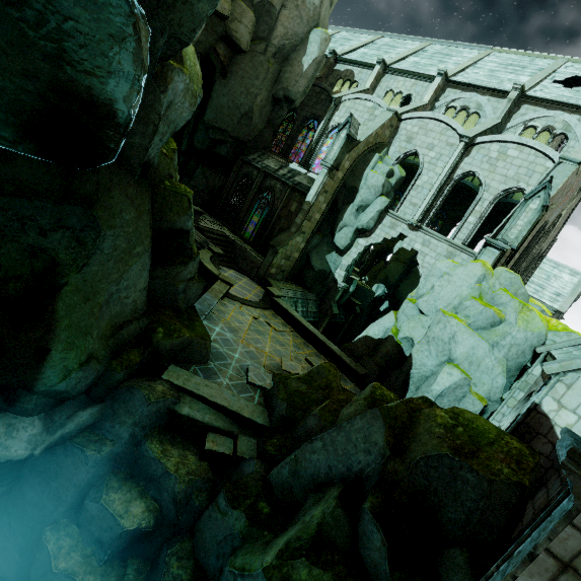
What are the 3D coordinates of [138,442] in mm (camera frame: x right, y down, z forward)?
(-4031, 4040, 8848)

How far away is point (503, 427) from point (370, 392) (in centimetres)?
633

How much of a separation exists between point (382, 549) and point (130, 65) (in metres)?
9.01

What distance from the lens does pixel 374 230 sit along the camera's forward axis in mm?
24220

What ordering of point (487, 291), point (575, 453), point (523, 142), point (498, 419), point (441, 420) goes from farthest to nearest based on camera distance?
point (523, 142)
point (487, 291)
point (498, 419)
point (441, 420)
point (575, 453)

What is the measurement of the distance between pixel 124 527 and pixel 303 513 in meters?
4.37

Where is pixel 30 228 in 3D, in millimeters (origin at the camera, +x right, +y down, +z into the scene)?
(-5572, -1335, 7088)

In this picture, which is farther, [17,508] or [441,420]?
[17,508]

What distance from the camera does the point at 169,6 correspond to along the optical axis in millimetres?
6076

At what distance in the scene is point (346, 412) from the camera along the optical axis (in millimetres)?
8594

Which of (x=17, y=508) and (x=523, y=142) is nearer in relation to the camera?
(x=17, y=508)

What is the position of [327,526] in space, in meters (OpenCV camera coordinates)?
(0.68, 4.31, 6.03)

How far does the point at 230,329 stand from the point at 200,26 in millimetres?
11157

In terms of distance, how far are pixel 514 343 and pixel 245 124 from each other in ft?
78.6

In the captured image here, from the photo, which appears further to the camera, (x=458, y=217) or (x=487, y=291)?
(x=458, y=217)

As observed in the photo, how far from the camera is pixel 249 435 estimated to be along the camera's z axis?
10182 millimetres

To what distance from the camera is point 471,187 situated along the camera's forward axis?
32.2 metres

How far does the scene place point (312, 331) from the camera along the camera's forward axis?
60.5 feet

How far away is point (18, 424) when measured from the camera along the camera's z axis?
7430 mm

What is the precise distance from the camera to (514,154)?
19.5 meters

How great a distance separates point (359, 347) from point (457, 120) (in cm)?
2598

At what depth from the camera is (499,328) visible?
527 inches

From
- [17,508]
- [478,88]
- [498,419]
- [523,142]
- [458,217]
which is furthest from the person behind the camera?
[458,217]
